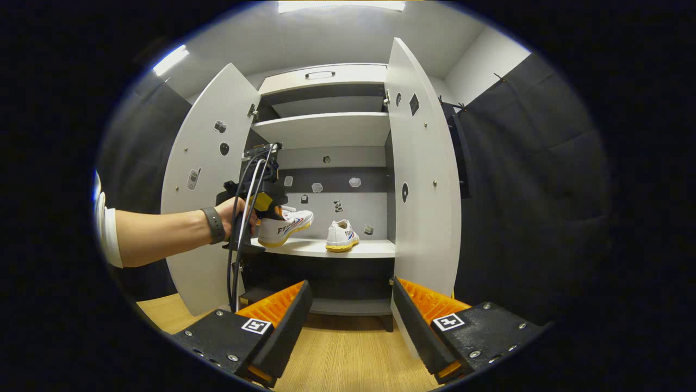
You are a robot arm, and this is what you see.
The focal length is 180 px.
sensor-to-pixel <482, 215> distance	737 mm
pixel <353, 279> depth value	645 mm
pixel <335, 306> depth (from camera)	419 mm
pixel <380, 179> depth	743 mm
pixel <240, 126> observed depth	415 mm
direct distance pixel <445, 153>–pixel <422, 89>	141 mm
